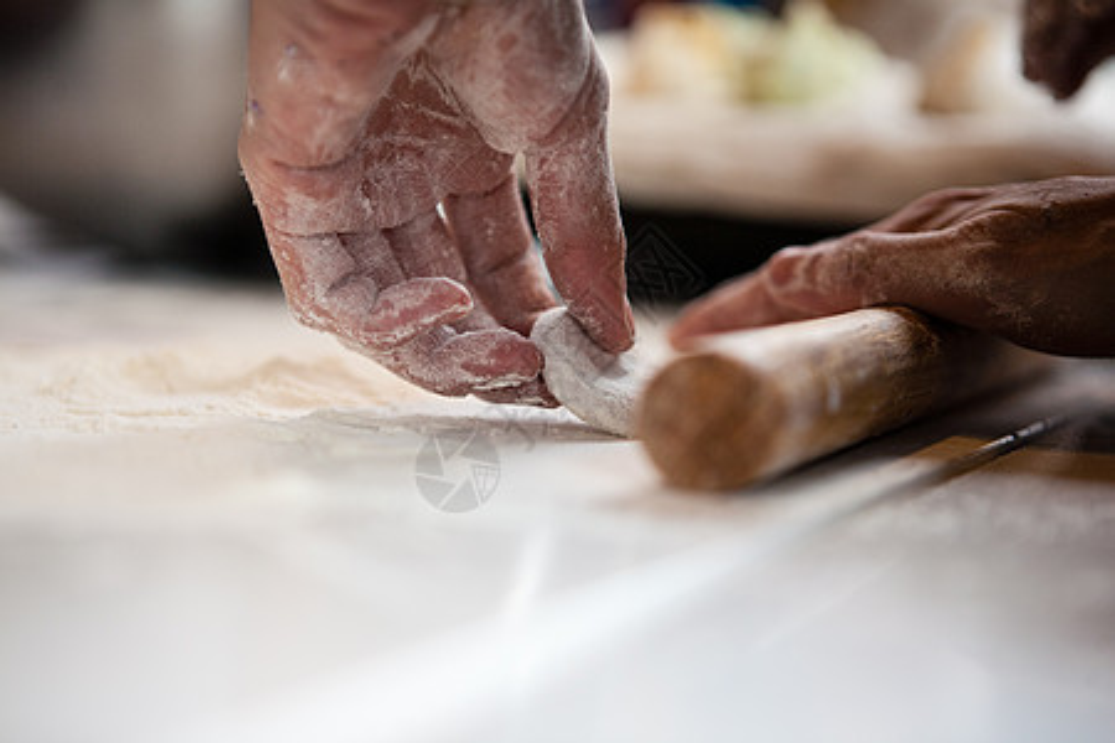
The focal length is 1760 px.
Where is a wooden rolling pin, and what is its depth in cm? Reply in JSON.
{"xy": [811, 392], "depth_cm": 41.3}
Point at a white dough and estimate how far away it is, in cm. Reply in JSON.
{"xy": [588, 375], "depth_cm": 47.0}
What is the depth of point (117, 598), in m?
0.361
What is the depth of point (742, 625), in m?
0.365
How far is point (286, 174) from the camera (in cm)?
43.9
